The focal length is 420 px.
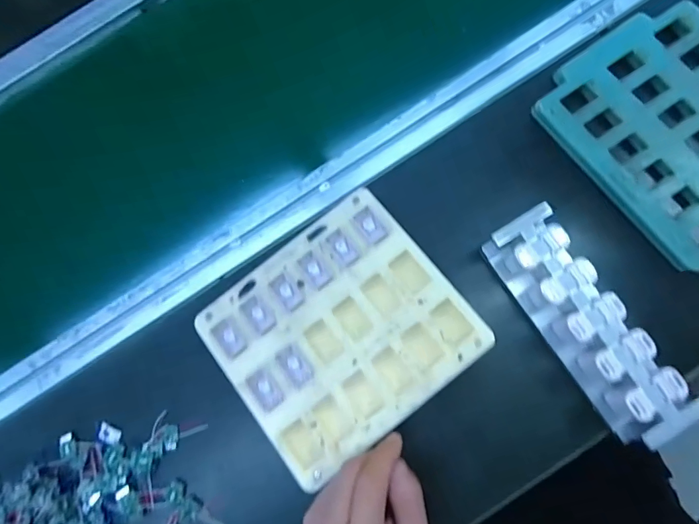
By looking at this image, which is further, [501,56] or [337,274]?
[501,56]

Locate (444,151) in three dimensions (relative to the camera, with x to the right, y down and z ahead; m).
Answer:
(0.097, -0.113, 0.430)

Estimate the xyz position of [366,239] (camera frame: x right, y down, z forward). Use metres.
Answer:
(0.015, -0.020, 0.377)

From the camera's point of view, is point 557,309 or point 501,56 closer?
point 557,309

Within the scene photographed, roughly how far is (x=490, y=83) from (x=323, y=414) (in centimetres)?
35.2

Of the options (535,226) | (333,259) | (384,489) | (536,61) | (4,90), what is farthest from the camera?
(4,90)

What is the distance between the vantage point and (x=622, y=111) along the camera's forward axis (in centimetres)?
38.6

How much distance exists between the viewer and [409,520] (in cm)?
29.2

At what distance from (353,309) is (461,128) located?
0.706ft

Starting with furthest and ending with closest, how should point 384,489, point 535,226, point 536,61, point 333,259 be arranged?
point 536,61
point 333,259
point 535,226
point 384,489

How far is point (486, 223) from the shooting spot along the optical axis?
43.9 centimetres

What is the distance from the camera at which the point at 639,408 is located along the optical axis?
304 mm

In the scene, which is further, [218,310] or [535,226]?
[218,310]

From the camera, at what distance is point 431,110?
42.1 cm

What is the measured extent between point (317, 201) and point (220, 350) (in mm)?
167

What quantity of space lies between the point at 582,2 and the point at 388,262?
0.337 m

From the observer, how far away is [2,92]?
0.511 meters

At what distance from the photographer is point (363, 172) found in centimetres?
41.9

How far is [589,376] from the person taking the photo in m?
0.342

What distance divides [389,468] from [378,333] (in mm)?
106

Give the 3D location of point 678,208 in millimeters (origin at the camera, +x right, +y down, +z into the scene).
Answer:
(293, -48, 374)

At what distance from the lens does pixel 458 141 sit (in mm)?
428

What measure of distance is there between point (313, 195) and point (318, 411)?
203 millimetres
